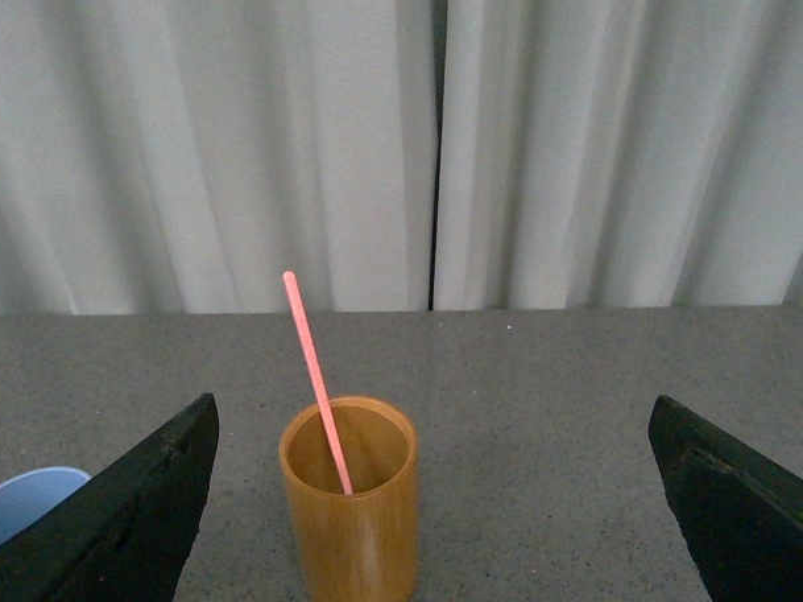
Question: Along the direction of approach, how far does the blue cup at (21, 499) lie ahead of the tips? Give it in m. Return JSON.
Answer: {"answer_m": 0.129}

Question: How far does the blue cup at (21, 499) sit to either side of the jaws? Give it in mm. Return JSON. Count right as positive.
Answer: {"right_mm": -222}

